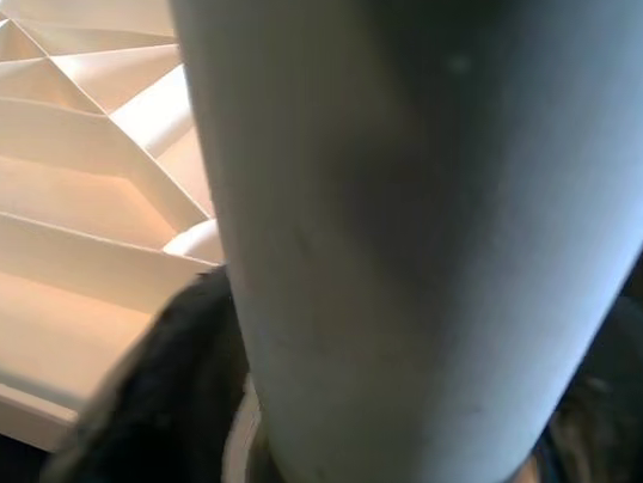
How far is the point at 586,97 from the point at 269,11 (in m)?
0.03

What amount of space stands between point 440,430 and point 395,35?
1.63 inches

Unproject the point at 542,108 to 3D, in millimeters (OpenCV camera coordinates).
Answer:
(20, -12, 43)

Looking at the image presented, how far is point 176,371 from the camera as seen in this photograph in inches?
2.50

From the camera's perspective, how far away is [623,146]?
4.6 cm

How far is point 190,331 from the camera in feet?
0.22

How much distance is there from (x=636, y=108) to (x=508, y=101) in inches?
0.52

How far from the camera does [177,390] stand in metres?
0.06

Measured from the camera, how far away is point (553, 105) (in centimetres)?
4.3

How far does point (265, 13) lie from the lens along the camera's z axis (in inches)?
1.75

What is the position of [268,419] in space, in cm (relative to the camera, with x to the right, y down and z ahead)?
(-0.7, 2.4, 6.7)

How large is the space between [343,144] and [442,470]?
0.04m

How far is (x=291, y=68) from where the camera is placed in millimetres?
46

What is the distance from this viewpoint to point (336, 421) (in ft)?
0.18

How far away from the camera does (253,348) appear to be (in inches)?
2.40

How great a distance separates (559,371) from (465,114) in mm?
32

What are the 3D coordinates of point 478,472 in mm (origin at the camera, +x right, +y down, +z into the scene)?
(19, 28, 59)
